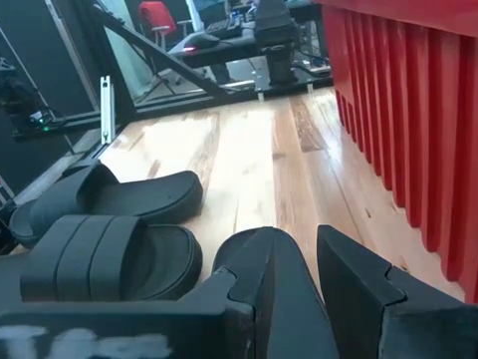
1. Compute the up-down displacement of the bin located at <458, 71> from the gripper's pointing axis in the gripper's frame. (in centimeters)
5.1 centimetres up
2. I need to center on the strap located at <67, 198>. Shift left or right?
left
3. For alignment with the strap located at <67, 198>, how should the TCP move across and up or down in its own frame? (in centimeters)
22.9 centimetres to the left, then 8.6 centimetres down
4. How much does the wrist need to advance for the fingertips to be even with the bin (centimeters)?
6.3 centimetres
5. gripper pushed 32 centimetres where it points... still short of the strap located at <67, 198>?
nope
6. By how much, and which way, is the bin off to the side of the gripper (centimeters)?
7.9 centimetres to the right
